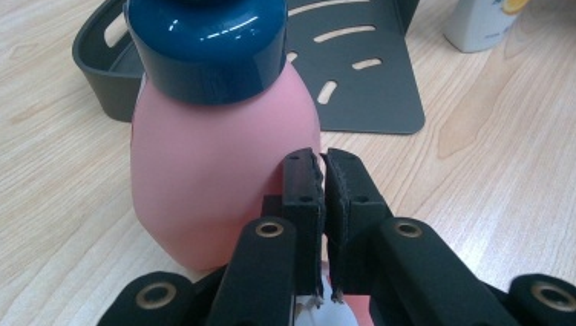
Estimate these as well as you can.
Which is farther away in this picture, the pink bottle at (209, 173) or the spot at pixel (166, 248)? Tell me briefly. Answer: Looks like the spot at pixel (166, 248).
Which is farther away in this picture, the spot at pixel (101, 11) or the spot at pixel (83, 250)? Tell me briefly. Answer: Looks like the spot at pixel (101, 11).
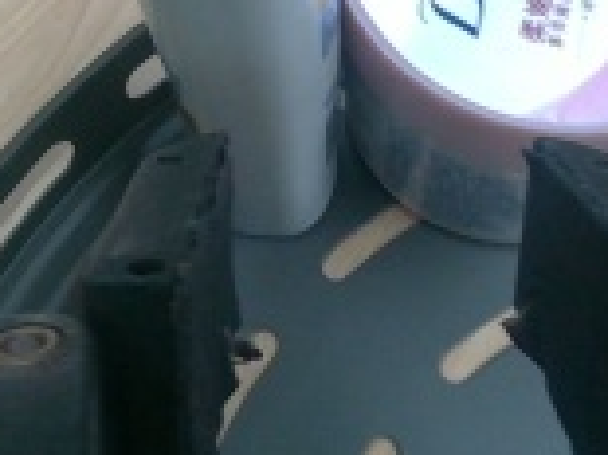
Which is farther away in this picture, the spot at pixel (449, 421) or the spot at pixel (292, 131)? Tell me briefly. Answer: Looks like the spot at pixel (449, 421).
